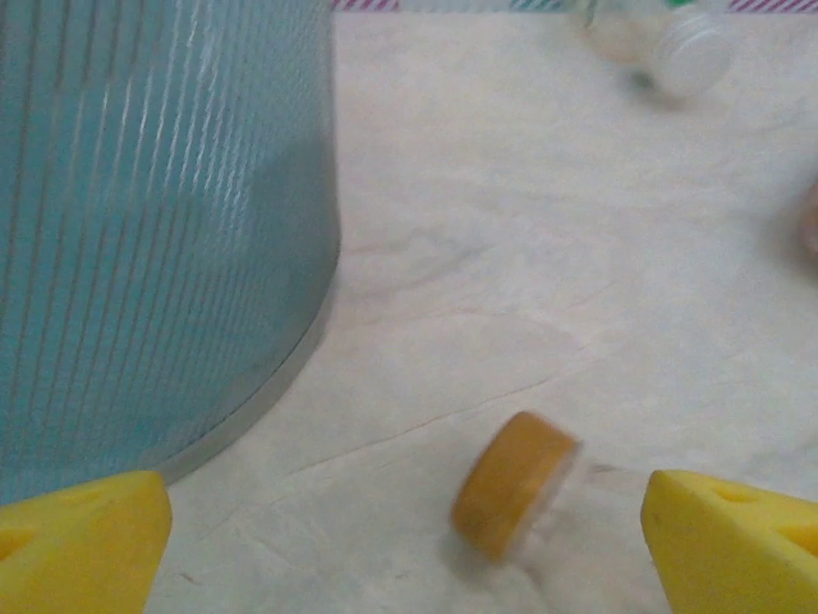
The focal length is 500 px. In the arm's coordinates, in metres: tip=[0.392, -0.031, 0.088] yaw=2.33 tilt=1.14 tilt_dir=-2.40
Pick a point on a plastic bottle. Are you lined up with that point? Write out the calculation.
Plastic bottle: at (674, 39)
Going straight down, the gripper lands at: (397, 577)
Offset right in the picture ~ 0.148 m
Offset up in the picture ~ 0.250 m
Picture right, in the arm's axes = (cos(yaw), sin(yaw)) = (cos(2.33), sin(2.33)) = (-0.688, 0.725)
Picture up, in the arm's axes = (-sin(yaw), cos(yaw)) = (-0.725, -0.688)
Move = offset right * picture right + offset up * picture up = 0.148 * (-0.688, 0.725) + 0.250 * (-0.725, -0.688) = (-0.283, -0.065) m
Goal = tip + move = (0.392, -0.031) + (-0.283, -0.065) = (0.109, -0.096) m
Distance to move = sqrt((-0.283)**2 + (-0.065)**2) = 0.290 m
Lined up (within 0.02 m)? 0.290 >= 0.02, so no
